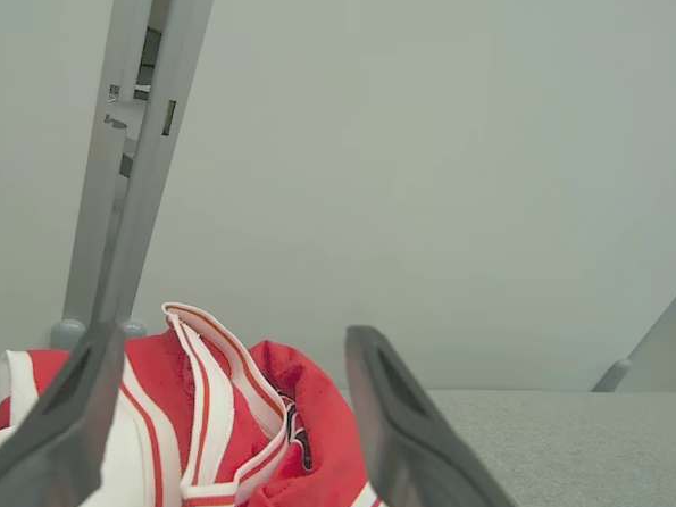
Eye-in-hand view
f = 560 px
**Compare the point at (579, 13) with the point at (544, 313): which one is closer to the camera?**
point at (579, 13)

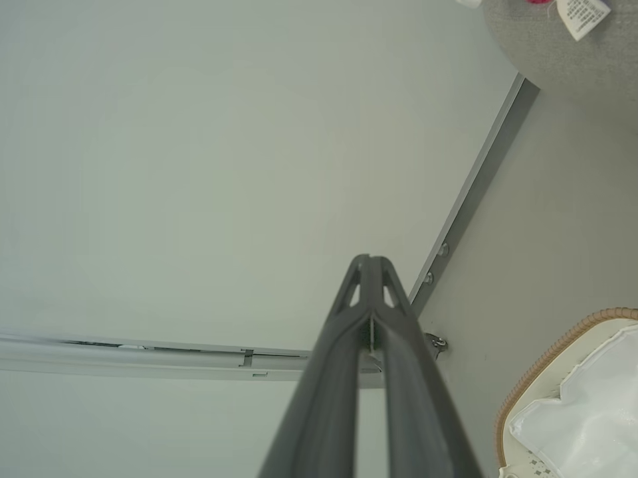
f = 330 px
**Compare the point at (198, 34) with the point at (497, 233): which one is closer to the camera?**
point at (198, 34)

